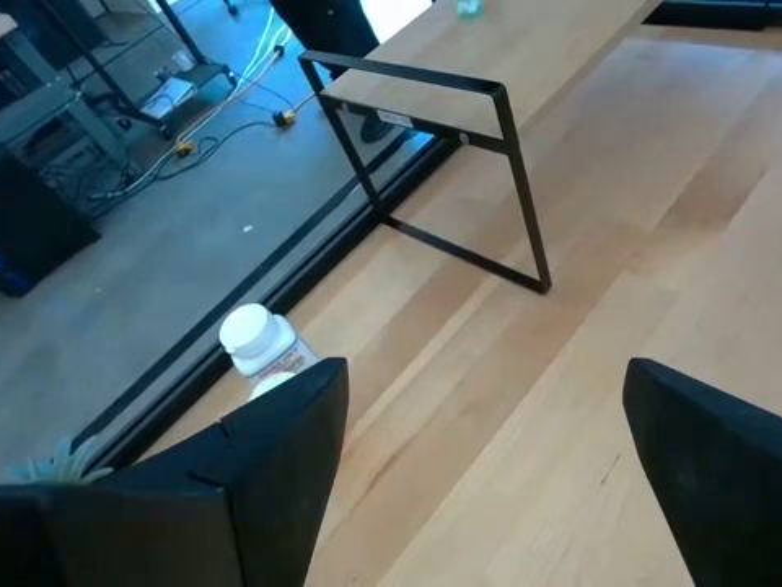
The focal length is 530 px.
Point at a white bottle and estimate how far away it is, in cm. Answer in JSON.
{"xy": [266, 349], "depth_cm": 38.8}
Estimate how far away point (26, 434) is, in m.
1.787
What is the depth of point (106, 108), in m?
3.020
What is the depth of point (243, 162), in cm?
254.8
